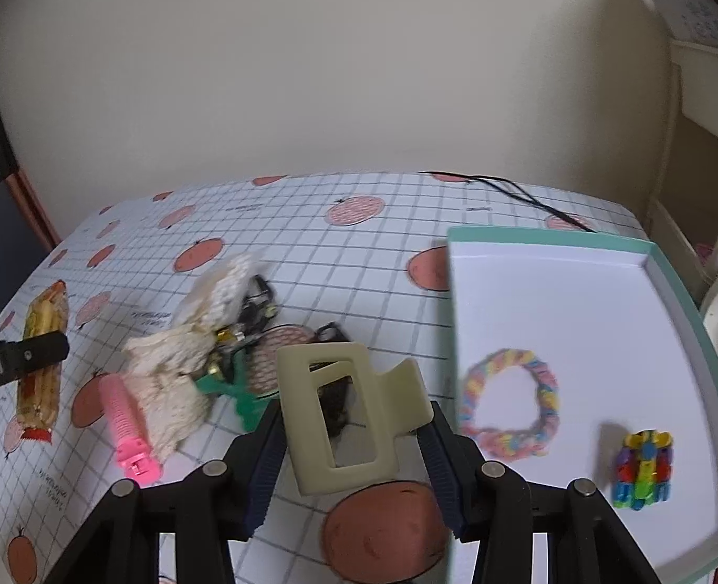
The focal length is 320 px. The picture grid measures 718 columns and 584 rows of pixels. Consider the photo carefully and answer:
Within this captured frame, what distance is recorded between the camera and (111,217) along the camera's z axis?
23.65 inches

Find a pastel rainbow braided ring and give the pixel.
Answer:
[510, 404]

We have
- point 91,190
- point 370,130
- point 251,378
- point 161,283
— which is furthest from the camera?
point 91,190

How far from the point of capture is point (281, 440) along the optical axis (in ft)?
0.312

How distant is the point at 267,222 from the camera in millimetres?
392

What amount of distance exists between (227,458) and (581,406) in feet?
0.665

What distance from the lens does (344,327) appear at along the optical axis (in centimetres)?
24.6

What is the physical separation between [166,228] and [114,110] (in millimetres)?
468

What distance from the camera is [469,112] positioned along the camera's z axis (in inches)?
15.91

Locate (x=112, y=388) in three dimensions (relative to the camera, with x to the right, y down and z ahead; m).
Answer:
(-0.200, 0.073, 0.197)

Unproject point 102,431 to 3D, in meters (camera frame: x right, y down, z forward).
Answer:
(-0.224, 0.115, 0.196)

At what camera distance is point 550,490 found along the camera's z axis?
66 mm

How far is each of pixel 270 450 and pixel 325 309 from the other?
18.2cm

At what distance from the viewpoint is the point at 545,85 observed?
332 mm

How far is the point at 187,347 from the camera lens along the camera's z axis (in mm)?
183

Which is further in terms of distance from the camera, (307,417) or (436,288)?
(436,288)

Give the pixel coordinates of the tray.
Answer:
[686, 320]

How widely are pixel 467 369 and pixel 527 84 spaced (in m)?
0.411

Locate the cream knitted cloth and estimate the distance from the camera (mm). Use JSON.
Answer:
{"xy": [166, 372], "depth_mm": 188}

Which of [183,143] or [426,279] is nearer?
[426,279]

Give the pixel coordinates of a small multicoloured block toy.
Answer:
(644, 470)

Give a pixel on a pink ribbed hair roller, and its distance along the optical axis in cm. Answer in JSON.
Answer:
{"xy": [126, 430], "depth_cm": 16.7}
